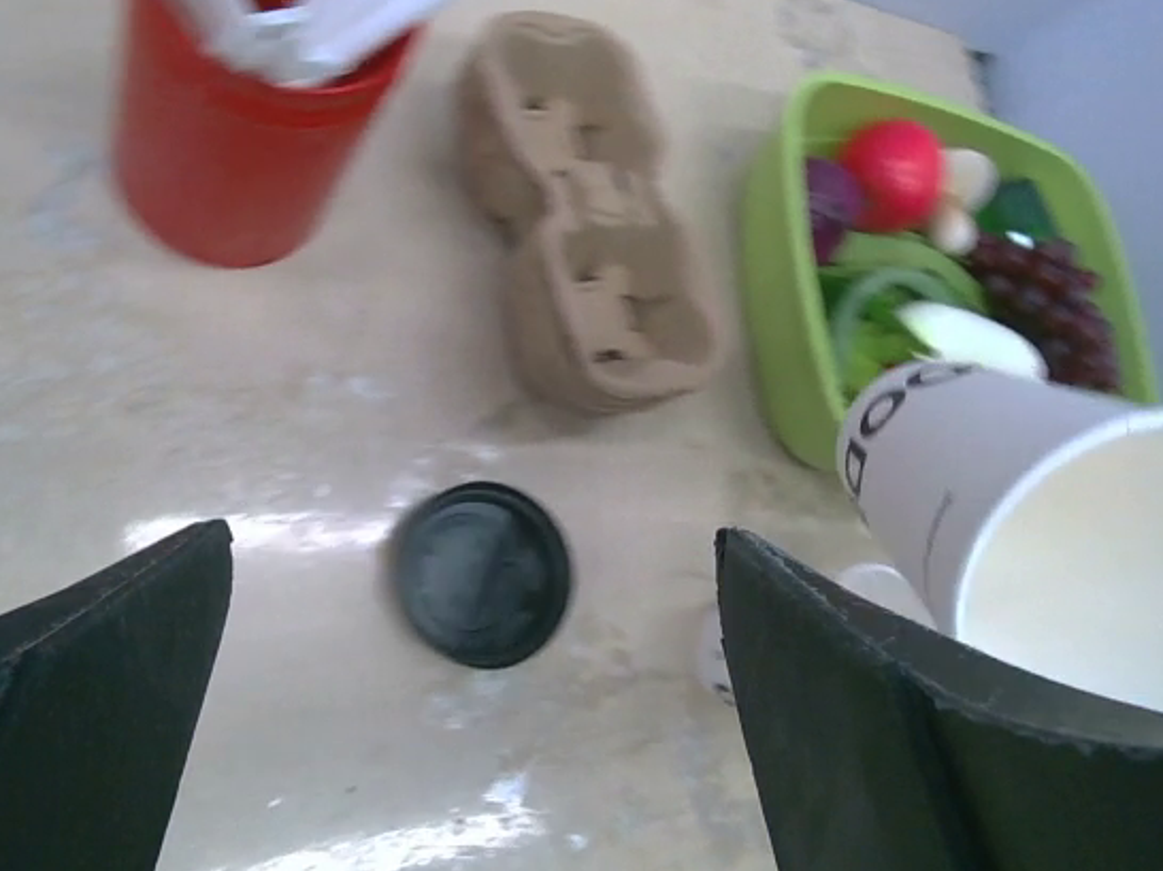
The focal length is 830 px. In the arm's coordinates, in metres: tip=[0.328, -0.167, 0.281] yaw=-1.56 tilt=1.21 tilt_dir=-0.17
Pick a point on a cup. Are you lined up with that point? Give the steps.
Cup: pixel (1021, 499)
Spot straight below the gripper: (233, 634)
Error right in the picture: about 0.126 m
Error up in the picture: about 0.017 m
Picture right, in the arm's axes = (cos(yaw), sin(yaw)) = (cos(-1.56), sin(-1.56)) = (0.011, -1.000)
Picture up, in the arm's axes = (-sin(yaw), cos(yaw)) = (1.000, 0.011)
Move = error right * picture right + error up * picture up = 0.126 * (0.011, -1.000) + 0.017 * (1.000, 0.011) = (0.018, -0.126) m
New position = tip + move = (0.328, -0.167) + (0.018, -0.126) = (0.346, -0.293) m
Length of the move = sqrt(0.018^2 + (-0.126)^2) = 0.127 m
Lined up (within 0.02 m)? 0.127 >= 0.02, so no
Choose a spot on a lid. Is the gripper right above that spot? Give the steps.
Lid: pixel (482, 556)
Spot straight below the gripper: (233, 634)
Error right in the picture: about 0.117 m
Error up in the picture: about 0.042 m
Picture right, in the arm's axes = (cos(yaw), sin(yaw)) = (cos(-1.56), sin(-1.56)) = (0.011, -1.000)
Picture up, in the arm's axes = (-sin(yaw), cos(yaw)) = (1.000, 0.011)
Move = error right * picture right + error up * picture up = 0.117 * (0.011, -1.000) + 0.042 * (1.000, 0.011) = (0.043, -0.117) m
New position = tip + move = (0.328, -0.167) + (0.043, -0.117) = (0.371, -0.284) m
Length of the move = sqrt(0.043^2 + (-0.117)^2) = 0.125 m
Lined up (within 0.02 m)? 0.125 >= 0.02, so no
